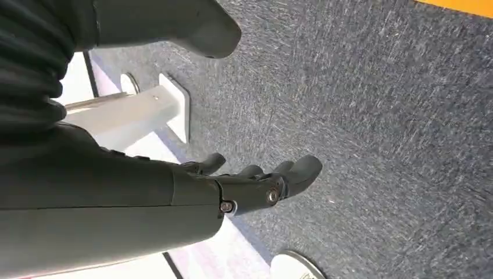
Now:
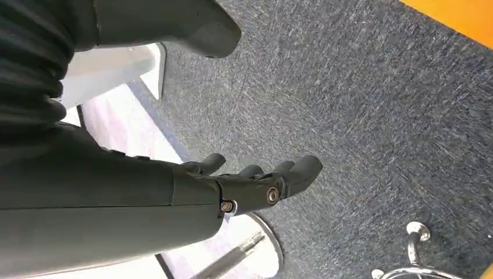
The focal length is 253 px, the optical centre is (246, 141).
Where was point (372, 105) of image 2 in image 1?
[422, 120]
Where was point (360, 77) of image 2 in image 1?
[401, 91]
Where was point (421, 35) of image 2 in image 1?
[470, 36]
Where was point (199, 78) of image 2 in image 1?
[224, 117]
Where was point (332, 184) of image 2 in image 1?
[387, 214]
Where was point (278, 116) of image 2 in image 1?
[313, 145]
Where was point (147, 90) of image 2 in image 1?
[174, 135]
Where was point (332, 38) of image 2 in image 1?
[363, 56]
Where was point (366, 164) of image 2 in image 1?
[426, 188]
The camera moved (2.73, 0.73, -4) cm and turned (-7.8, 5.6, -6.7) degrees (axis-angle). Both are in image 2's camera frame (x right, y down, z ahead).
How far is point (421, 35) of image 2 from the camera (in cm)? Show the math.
Same point in image 1: (470, 36)
Lens distortion: small
Without the rotation = (470, 36) rotated by (7.8, -5.6, 6.7) degrees = (453, 29)
Shift in x = 453 − 421 = 32 px
Pixels from centre = 453 − 246 = 207 px
Depth = (focal length × move right − pixels from centre × move ahead) / shift = (253 × 2.73 − 207 × (-4)) / 32 = (690.69 − (-828)) / 32 = 1518.69 / 32 = 47.5 cm
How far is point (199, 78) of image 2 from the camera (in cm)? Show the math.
Same point in image 1: (224, 117)
Lens distortion: small
Without the rotation = (224, 117) rotated by (7.8, -5.6, 6.7) degrees = (203, 77)
Shift in x = 203 − 199 = 4 px, too small to triangulate
Depth by eye ≈ 106.1 cm
